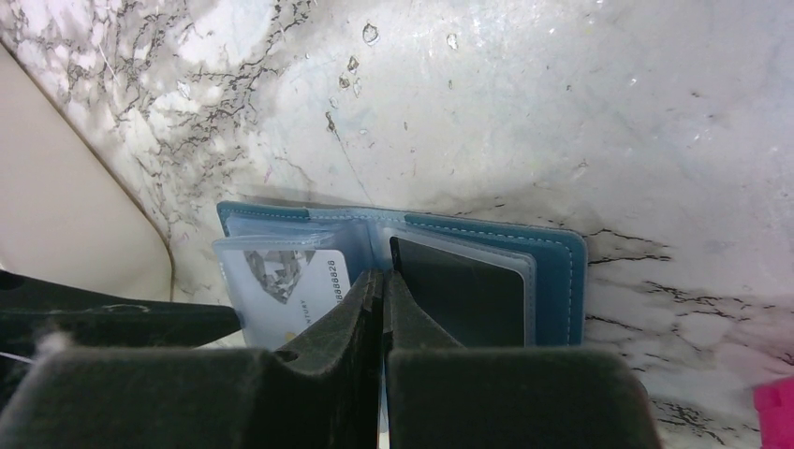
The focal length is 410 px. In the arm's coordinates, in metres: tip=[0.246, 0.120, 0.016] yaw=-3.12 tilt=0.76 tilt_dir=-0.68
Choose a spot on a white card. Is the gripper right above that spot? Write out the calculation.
White card: pixel (282, 282)
Spot straight below the gripper: (395, 271)
Error right in the image ≈ -0.038 m
Error up in the image ≈ -0.006 m
Image right, in the arm's axes = (cos(yaw), sin(yaw)) = (cos(-3.12), sin(-3.12)) = (-1.000, -0.022)
Image up, in the arm's axes = (-sin(yaw), cos(yaw)) = (0.022, -1.000)
Move = error right × image right + error up × image up = -0.038 × (-1.000, -0.022) + (-0.006) × (0.022, -1.000) = (0.038, 0.007) m
New position = tip + move = (0.246, 0.120) + (0.038, 0.007) = (0.284, 0.127) m
Length of the move = √(0.038² + 0.007²) = 0.039 m
Lined up (within 0.02 m)? 0.039 ≥ 0.02, so no
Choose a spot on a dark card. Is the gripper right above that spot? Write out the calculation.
Dark card: pixel (459, 289)
Spot straight below the gripper: (395, 271)
Error right in the image ≈ 0.031 m
Error up in the image ≈ 0.007 m, ignoring height (the point only appears below the landing spot because of the viewpoint)
Image right, in the arm's axes = (cos(yaw), sin(yaw)) = (cos(-3.12), sin(-3.12)) = (-1.000, -0.022)
Image up, in the arm's axes = (-sin(yaw), cos(yaw)) = (0.022, -1.000)
Move = error right × image right + error up × image up = 0.031 × (-1.000, -0.022) + 0.007 × (0.022, -1.000) = (-0.031, -0.008) m
New position = tip + move = (0.246, 0.120) + (-0.031, -0.008) = (0.215, 0.112) m
Length of the move = √((-0.031)² + (-0.008)²) = 0.032 m
Lined up (within 0.02 m)? 0.032 ≥ 0.02, so no
